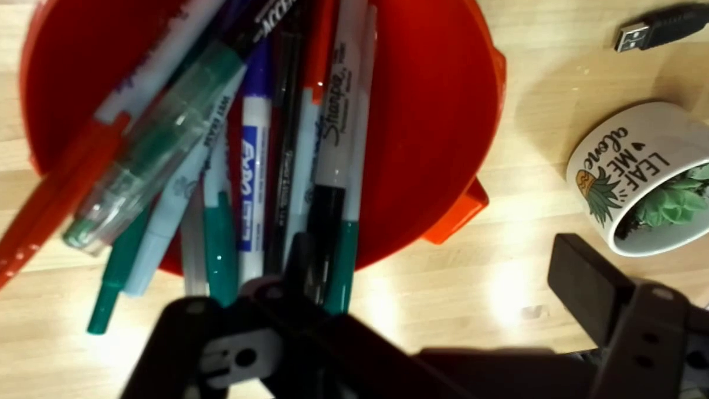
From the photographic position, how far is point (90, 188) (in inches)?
4.57

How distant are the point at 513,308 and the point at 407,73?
12.22 inches

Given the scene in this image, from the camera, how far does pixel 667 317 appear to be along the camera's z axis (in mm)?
104

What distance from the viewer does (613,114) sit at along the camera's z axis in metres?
0.253

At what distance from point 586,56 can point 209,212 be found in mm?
200

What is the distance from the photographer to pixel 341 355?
0.084 meters

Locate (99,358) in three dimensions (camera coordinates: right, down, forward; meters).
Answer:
(-0.206, 0.128, 0.347)

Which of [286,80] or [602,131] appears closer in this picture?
[286,80]

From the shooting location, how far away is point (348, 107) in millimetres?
150

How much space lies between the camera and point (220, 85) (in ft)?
0.430

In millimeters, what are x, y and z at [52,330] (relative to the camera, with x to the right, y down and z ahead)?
(-217, 94, 308)

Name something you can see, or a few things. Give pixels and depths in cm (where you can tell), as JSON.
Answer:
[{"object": "black cable plug", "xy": [652, 33]}, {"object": "red-orange mug", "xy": [436, 135], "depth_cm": 16.7}]

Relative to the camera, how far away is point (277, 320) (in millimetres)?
102

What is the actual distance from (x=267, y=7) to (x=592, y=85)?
0.619 feet

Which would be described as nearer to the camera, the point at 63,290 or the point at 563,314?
the point at 63,290

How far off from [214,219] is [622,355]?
0.393ft

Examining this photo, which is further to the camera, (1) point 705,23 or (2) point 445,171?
(1) point 705,23

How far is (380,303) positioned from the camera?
1.189ft
